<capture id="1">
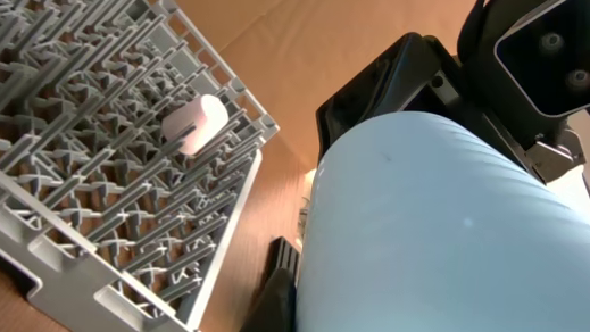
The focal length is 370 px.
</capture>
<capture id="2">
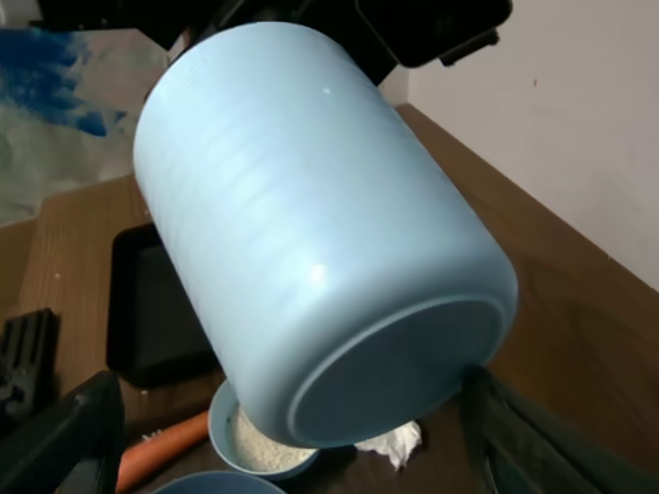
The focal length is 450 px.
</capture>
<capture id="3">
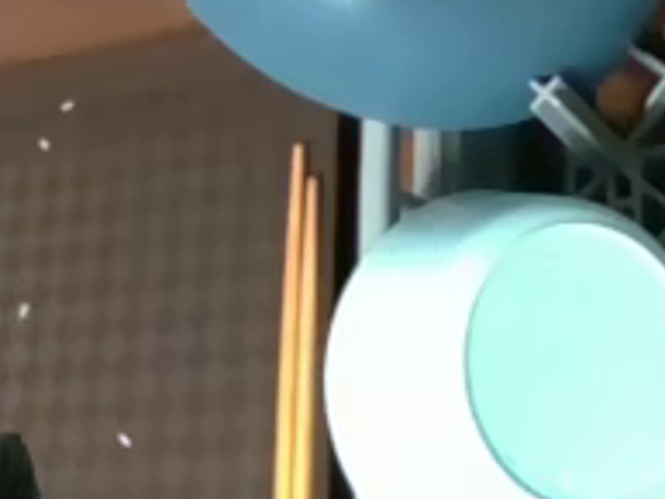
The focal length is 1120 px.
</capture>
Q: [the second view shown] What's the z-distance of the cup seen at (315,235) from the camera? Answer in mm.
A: Roughly 73 mm.
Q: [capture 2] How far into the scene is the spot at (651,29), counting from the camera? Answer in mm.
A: Roughly 493 mm.
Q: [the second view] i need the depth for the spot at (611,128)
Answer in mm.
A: Roughly 566 mm.
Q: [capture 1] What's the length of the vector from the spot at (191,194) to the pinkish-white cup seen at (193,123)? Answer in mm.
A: Roughly 127 mm.
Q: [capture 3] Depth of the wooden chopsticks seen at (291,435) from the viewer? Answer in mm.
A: Roughly 458 mm.
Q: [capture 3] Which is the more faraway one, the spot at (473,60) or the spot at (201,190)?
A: The spot at (201,190).
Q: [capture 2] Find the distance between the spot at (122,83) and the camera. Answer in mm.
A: Roughly 799 mm.
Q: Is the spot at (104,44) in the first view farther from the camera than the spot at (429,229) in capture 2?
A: Yes.
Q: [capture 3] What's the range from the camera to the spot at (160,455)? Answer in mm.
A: Roughly 489 mm.
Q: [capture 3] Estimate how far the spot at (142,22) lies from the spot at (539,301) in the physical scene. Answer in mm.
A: Roughly 311 mm.
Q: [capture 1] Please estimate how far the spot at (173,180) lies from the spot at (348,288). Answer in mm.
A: Roughly 545 mm.
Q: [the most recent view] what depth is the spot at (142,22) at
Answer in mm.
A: Roughly 556 mm.
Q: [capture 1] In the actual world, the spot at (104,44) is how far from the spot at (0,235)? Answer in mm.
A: Roughly 299 mm.
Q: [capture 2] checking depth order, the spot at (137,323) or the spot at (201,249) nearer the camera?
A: The spot at (201,249).
